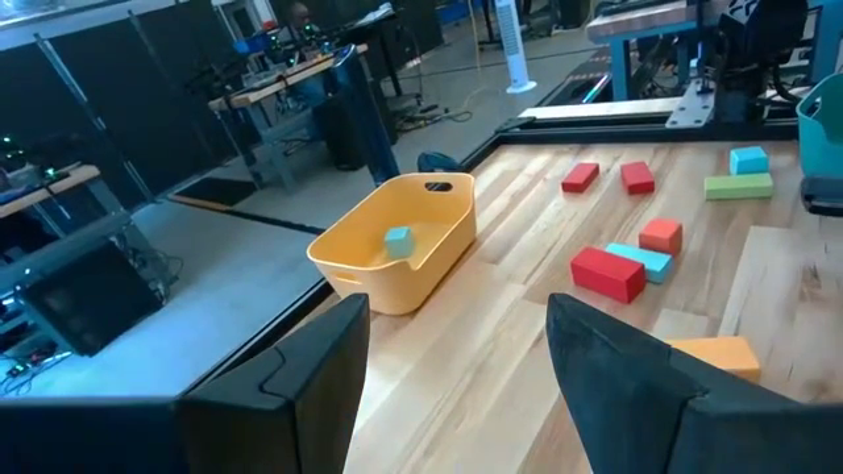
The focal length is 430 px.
Q1. Am I, at my fingertips, closer than 0.2 meters to the orange-red block at (607,274)?
A1. no

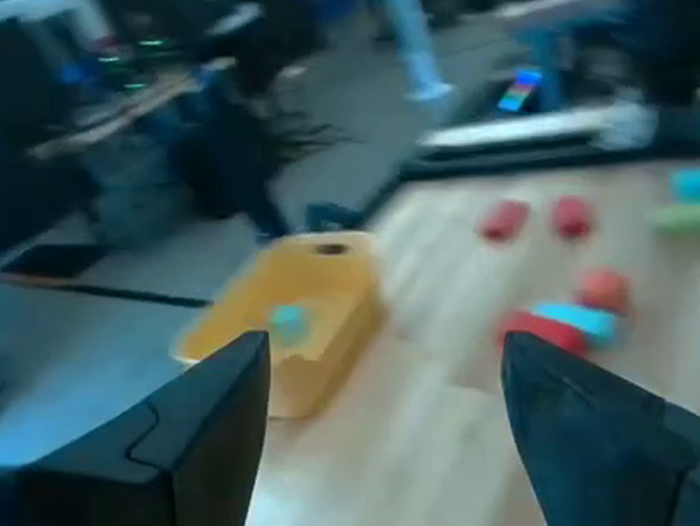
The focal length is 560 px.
Q2. Am I, at my fingertips, closer than 0.9 meters to the blue block at (592,319)?
A2. yes

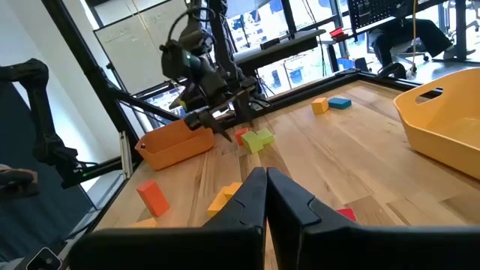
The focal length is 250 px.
Q3. Am I, at my fingertips, closer than 0.18 meters to the red block at (151,193)?
A3. no

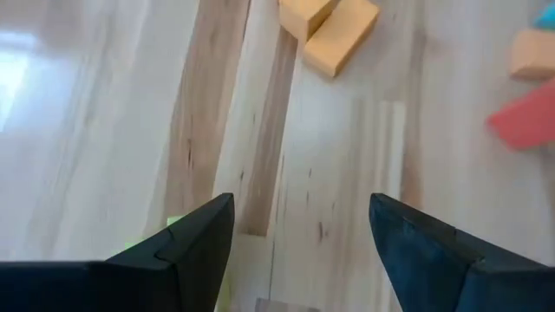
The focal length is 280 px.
Q4. Am I, at my fingertips, closer than 0.068 meters to the orange-red block at (523,124)?
A4. no

